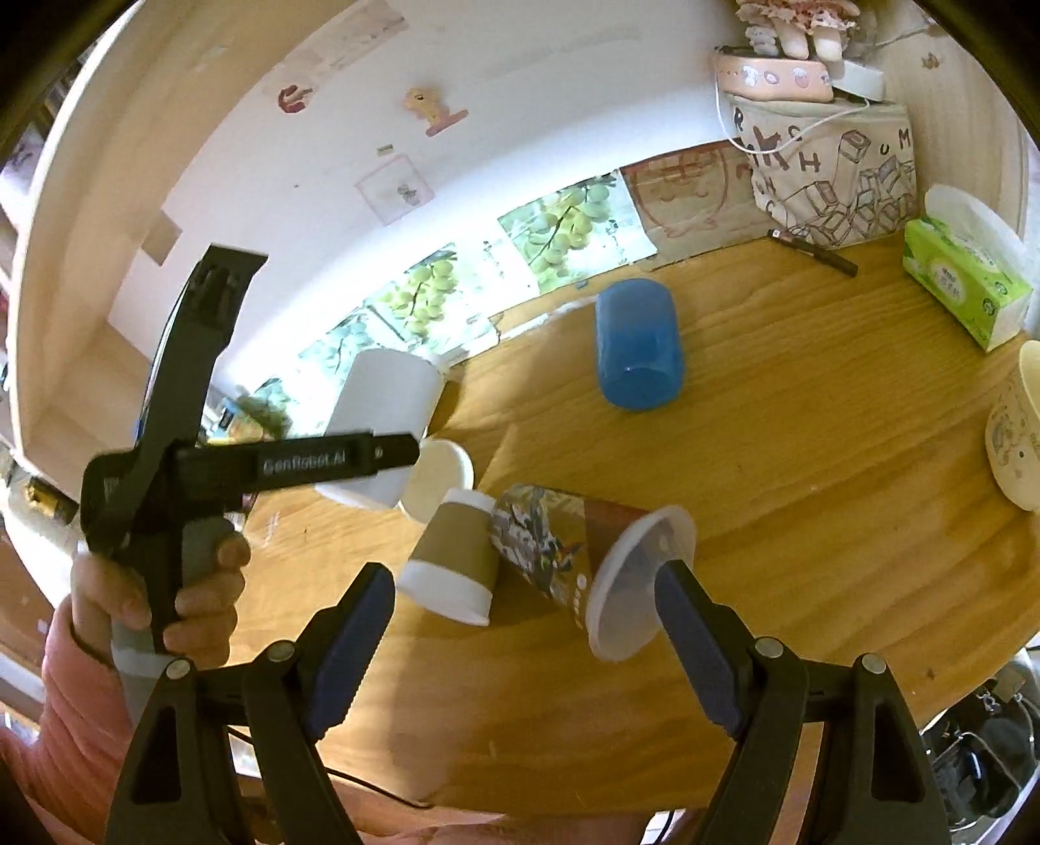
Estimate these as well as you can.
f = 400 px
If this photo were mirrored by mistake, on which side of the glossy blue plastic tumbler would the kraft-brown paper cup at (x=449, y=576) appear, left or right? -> right
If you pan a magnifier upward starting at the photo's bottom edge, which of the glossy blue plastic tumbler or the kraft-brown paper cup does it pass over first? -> the kraft-brown paper cup
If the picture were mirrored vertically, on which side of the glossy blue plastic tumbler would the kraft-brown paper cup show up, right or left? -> left
